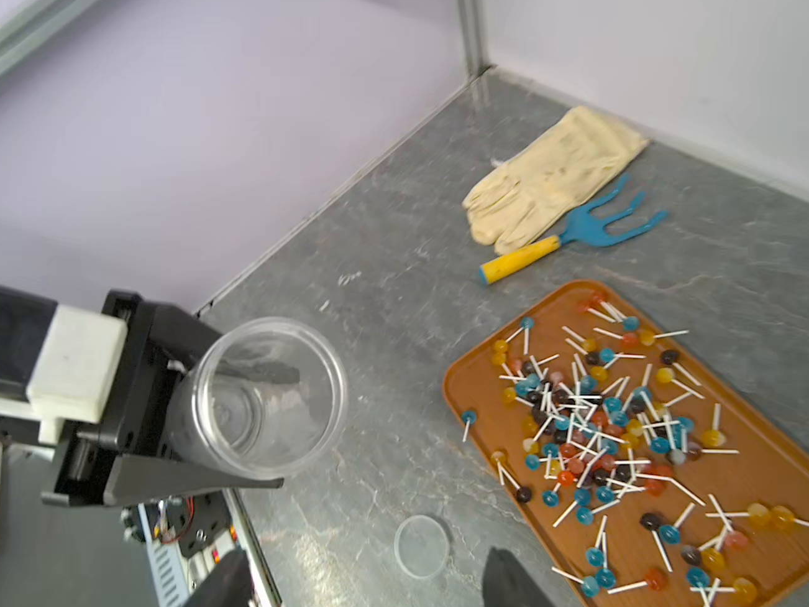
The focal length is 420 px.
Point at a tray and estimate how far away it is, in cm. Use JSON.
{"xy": [796, 494], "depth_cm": 34.8}
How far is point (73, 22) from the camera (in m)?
0.478
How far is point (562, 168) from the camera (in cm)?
58.1
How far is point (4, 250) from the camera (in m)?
0.570
